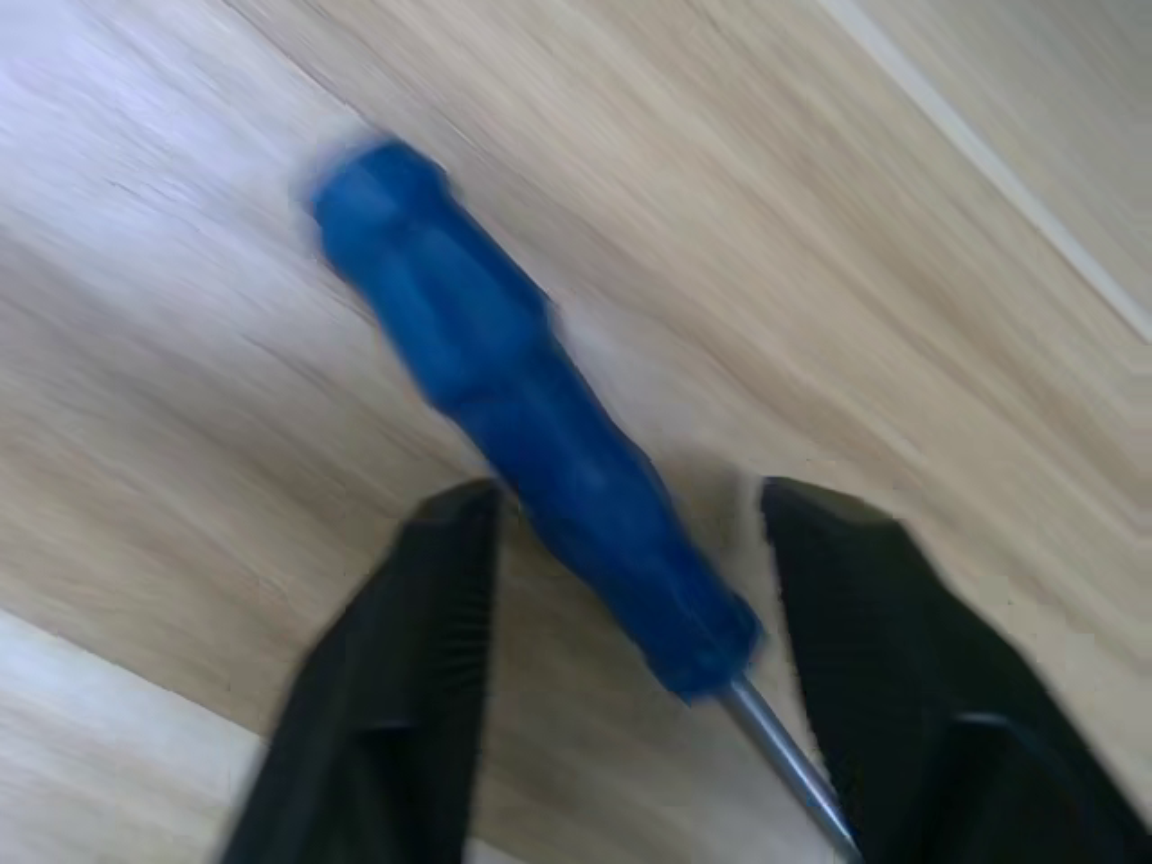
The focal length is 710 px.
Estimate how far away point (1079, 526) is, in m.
0.142
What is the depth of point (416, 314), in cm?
8.5
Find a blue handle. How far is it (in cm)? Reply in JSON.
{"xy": [461, 314], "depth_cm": 8.6}
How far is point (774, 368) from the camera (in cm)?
12.0
